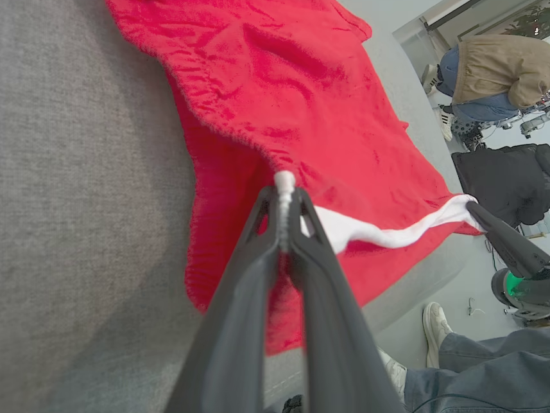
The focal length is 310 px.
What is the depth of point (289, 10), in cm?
18.9
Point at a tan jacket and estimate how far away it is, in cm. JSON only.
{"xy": [510, 64], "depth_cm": 164.3}
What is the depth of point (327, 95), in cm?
21.2
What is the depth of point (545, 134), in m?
2.394
